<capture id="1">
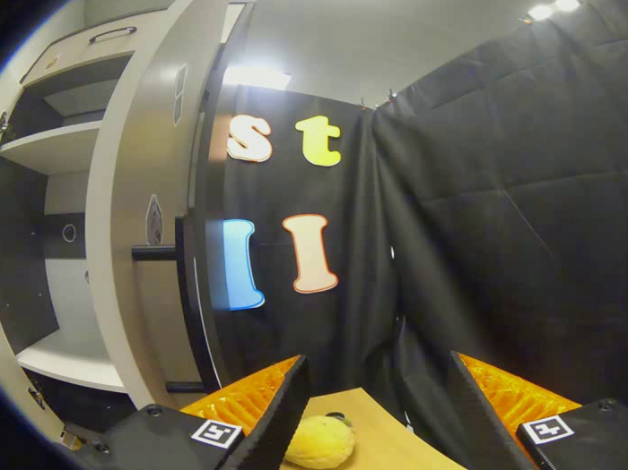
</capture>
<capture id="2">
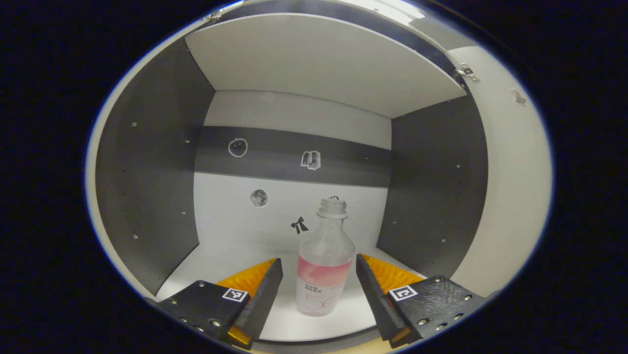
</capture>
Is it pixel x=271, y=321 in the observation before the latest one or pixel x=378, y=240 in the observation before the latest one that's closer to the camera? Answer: Pixel x=271, y=321 in the observation before the latest one is the nearer one.
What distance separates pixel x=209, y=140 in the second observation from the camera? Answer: Pixel x=209, y=140 in the second observation sits about 23.0 cm away.
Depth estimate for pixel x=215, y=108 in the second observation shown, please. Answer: Maybe 22.9 cm.
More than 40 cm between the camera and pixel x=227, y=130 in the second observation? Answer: no
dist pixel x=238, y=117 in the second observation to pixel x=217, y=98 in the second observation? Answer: Around 7.9 cm.
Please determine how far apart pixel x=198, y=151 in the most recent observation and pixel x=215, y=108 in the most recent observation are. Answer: Around 9.9 cm.
